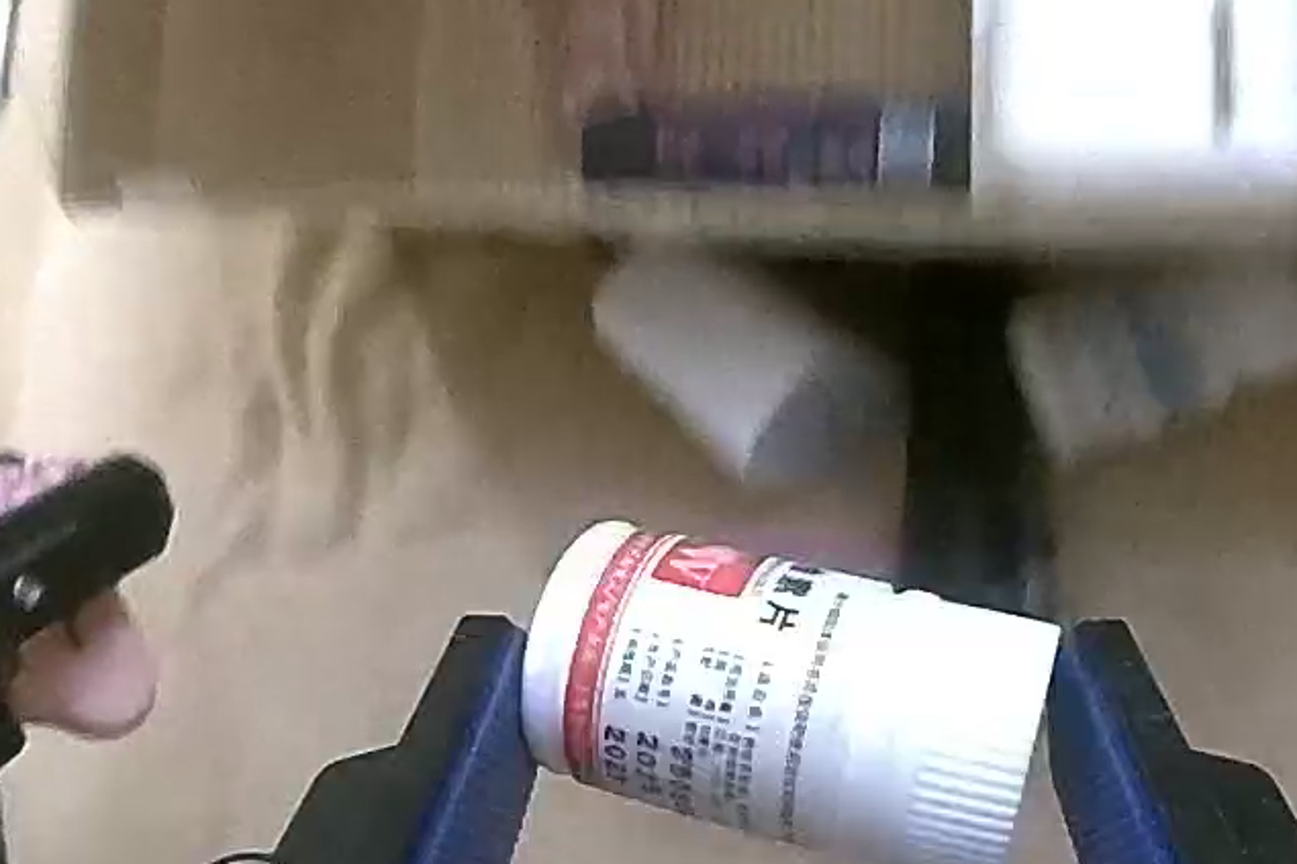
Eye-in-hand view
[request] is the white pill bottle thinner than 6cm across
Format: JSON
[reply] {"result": true}
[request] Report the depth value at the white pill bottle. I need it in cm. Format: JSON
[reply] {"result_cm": 11.0}
